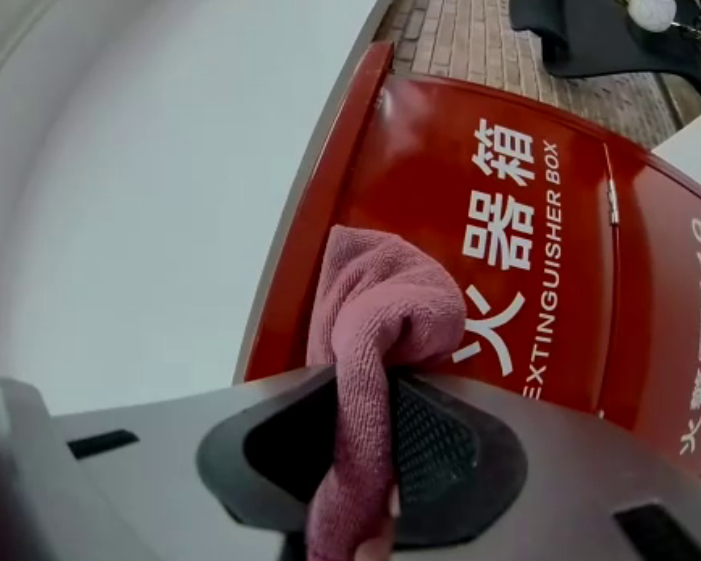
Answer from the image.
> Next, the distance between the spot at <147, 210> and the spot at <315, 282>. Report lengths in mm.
They're about 557 mm apart.
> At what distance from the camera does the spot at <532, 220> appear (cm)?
Roughly 12.1 cm.
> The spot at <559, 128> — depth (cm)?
Depth: 12.5 cm.
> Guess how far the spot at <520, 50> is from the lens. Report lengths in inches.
Close to 19.4 in.
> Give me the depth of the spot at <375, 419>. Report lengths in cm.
Looks like 9.7 cm.
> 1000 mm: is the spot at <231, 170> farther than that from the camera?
nope
